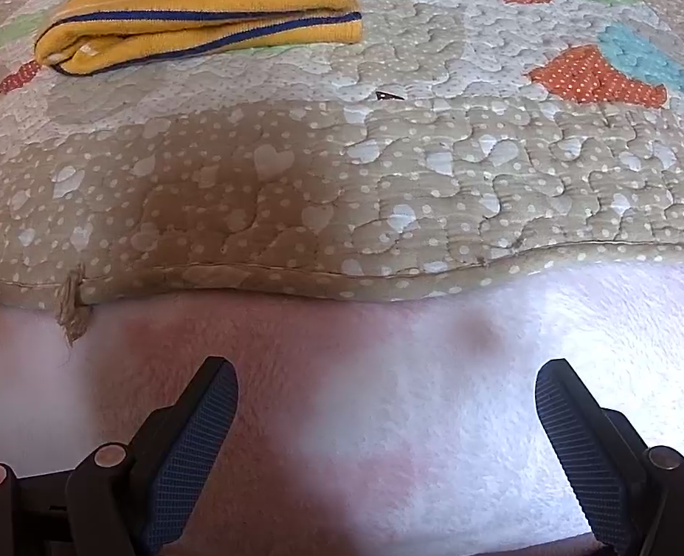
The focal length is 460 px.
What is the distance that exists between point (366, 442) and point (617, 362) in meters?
0.094

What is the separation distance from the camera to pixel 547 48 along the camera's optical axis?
238 millimetres

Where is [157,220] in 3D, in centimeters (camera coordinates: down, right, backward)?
(-2.1, -7.0, -16.1)

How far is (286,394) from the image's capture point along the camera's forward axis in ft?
0.463

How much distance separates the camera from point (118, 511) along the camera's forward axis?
0.063 metres

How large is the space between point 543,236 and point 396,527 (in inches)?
4.77

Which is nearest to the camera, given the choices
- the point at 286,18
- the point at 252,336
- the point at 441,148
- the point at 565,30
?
the point at 252,336

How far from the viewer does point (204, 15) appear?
20.6 centimetres

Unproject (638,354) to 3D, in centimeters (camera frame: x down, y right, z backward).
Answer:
(3.1, 10.9, -14.2)

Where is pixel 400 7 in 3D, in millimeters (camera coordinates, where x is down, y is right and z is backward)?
(-182, 36, -266)

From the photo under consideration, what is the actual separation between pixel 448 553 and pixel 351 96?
0.216m

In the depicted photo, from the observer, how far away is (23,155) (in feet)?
0.623

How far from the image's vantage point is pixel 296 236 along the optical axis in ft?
0.520

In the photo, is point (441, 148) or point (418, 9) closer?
point (441, 148)

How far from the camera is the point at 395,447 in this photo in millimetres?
141

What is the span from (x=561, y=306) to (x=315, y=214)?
94mm

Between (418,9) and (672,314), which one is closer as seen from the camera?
(672,314)

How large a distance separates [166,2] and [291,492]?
0.794 feet

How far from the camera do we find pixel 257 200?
0.169 m

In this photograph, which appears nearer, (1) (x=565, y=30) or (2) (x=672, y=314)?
(2) (x=672, y=314)

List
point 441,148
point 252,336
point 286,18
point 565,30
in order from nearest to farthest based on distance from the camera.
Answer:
point 252,336, point 441,148, point 286,18, point 565,30

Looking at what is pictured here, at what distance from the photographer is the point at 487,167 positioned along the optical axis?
177 mm

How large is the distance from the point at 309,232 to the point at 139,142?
9.6 centimetres
